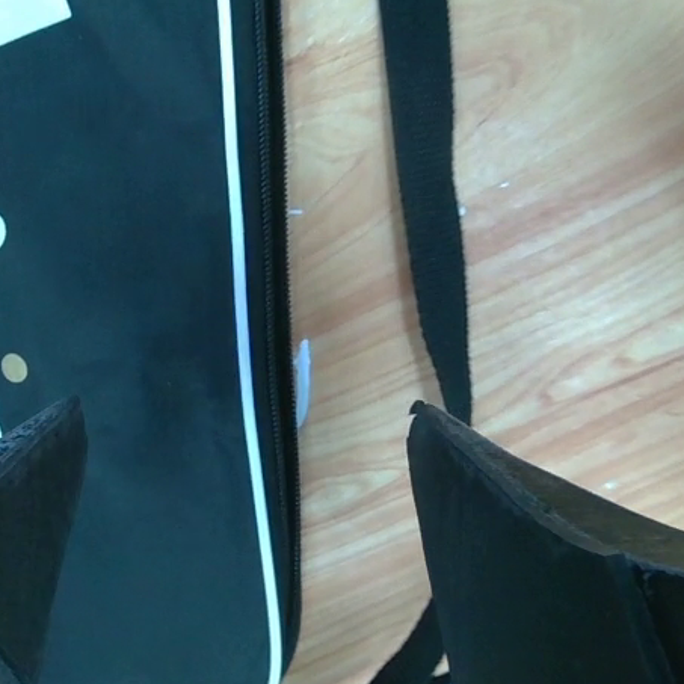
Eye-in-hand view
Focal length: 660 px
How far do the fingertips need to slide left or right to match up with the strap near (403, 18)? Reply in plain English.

My estimate is 4.3 cm to the right.

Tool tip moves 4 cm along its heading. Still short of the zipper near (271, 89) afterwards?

yep

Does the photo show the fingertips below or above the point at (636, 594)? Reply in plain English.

The fingertips appear above the point at (636, 594) in the photo.

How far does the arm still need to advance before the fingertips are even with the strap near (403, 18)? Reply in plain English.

10.5 cm from the fingertips.

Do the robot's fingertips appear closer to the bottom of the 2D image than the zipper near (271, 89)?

Yep.

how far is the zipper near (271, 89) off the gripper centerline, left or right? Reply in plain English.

Probably 0.6 cm to the right.

